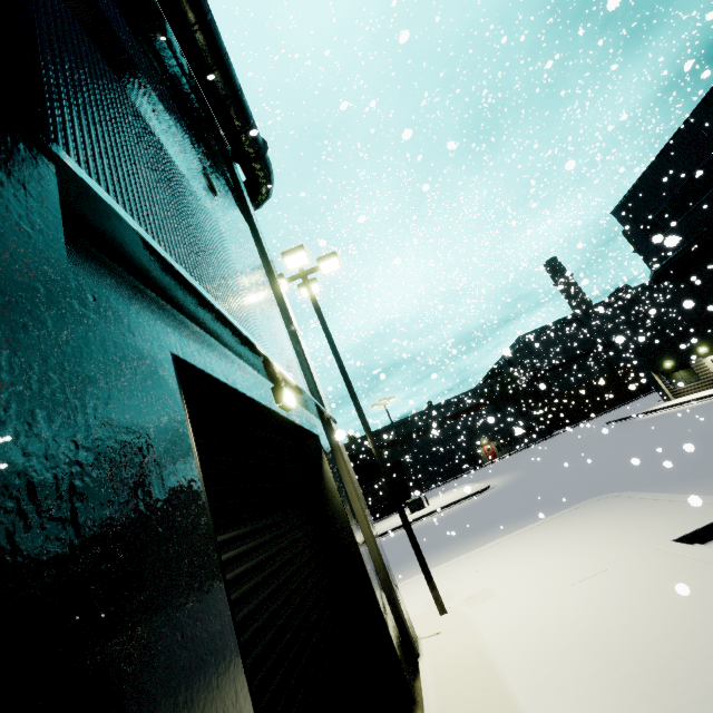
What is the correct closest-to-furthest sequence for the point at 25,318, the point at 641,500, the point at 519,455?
the point at 25,318
the point at 641,500
the point at 519,455

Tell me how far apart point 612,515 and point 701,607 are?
541 centimetres

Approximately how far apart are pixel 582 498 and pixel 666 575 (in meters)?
8.71

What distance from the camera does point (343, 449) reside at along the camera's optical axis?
8508 mm

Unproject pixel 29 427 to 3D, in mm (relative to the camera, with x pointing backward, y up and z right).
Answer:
(-983, -195, -902)

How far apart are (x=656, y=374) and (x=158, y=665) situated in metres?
39.8

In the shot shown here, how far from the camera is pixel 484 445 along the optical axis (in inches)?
2135

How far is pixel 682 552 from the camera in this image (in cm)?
628

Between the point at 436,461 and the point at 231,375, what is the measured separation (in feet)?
181

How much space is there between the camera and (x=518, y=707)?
443cm

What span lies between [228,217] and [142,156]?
3.97 metres

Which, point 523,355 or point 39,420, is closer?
point 39,420

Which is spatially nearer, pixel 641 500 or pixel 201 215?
pixel 201 215

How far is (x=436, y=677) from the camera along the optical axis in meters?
5.80

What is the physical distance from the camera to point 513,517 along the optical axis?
15281 mm

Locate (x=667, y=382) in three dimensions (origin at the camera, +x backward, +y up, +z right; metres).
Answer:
(-30.14, -2.21, 26.33)

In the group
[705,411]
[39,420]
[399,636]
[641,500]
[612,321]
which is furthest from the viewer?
[612,321]

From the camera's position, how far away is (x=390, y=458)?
180 ft

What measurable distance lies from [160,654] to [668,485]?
14366 millimetres

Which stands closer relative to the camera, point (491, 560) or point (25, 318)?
point (25, 318)

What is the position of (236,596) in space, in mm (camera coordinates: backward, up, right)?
(-2643, -1780, -888)

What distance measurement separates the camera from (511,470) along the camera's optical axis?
3244 centimetres

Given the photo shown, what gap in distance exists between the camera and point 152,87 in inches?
211
